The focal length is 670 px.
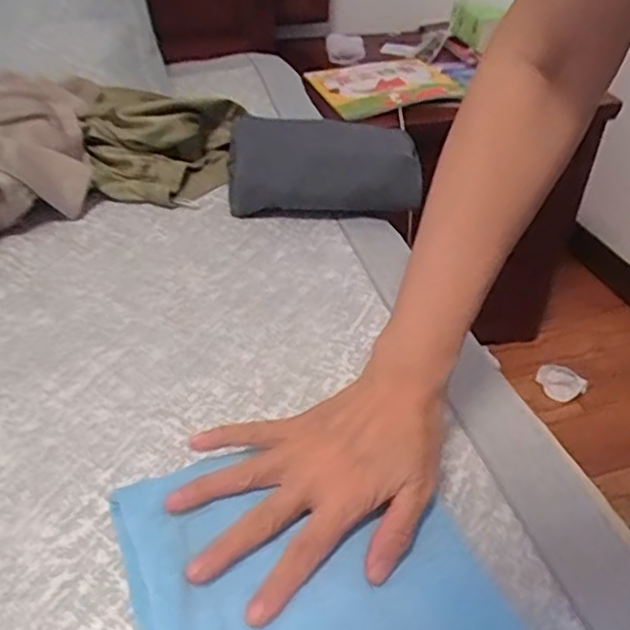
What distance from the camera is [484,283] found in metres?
0.408

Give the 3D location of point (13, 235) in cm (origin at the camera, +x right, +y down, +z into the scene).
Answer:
(-30.9, -8.2, 68.8)

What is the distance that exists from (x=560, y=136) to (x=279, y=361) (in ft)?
0.920

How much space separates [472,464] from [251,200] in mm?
364

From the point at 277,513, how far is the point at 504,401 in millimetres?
242

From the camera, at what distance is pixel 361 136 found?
808 mm

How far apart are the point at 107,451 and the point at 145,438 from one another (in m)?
0.028

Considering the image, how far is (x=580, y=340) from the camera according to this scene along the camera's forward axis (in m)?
1.401

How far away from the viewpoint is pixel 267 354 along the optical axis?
56.4cm

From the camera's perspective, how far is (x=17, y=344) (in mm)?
566

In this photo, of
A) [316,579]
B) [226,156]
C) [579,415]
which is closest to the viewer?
[316,579]

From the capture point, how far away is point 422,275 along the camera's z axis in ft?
1.363

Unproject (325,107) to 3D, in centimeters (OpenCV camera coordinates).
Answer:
(1.4, -29.5, 95.3)

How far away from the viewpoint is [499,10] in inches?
47.65

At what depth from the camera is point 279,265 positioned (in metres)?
0.666

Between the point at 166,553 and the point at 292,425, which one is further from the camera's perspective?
the point at 292,425

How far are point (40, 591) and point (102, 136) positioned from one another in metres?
0.531

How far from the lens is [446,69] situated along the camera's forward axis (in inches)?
44.15

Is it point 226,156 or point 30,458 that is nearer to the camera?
point 30,458

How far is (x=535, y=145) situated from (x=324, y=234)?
1.120 ft

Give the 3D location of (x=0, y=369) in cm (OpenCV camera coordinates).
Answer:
(-25.0, 4.4, 53.3)

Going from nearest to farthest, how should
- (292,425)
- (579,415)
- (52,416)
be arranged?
(292,425) → (52,416) → (579,415)

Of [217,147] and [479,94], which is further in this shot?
[217,147]
